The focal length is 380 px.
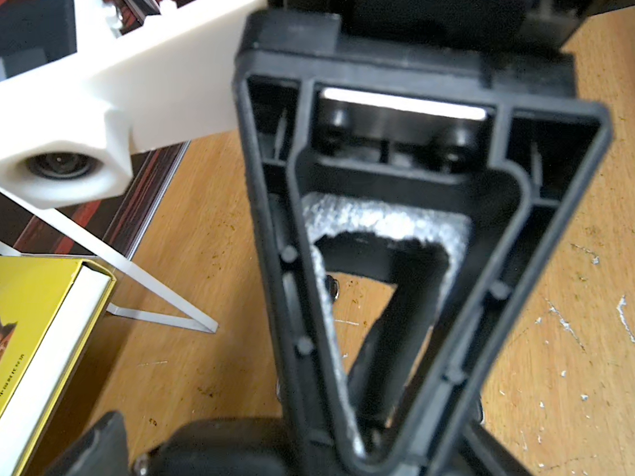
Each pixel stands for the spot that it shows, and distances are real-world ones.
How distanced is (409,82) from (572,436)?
1.048 ft

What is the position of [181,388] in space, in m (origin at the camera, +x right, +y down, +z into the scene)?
(-0.158, 0.161, 0.435)

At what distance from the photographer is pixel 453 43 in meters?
0.073

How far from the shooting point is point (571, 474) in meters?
0.289

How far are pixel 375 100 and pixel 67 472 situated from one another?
3.59 inches

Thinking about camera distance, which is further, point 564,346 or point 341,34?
point 564,346

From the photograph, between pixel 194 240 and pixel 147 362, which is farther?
pixel 194 240

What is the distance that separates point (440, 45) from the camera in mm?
73

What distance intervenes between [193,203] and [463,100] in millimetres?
578

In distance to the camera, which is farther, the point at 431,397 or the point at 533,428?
the point at 533,428

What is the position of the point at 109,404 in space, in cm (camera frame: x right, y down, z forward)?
(-26.0, 19.3, 46.1)

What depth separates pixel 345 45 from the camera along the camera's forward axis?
73 millimetres

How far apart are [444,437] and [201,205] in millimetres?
564

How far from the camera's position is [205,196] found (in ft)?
1.959

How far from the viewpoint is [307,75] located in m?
0.070

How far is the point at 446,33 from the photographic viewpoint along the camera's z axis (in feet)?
0.236

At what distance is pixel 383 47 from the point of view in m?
0.073
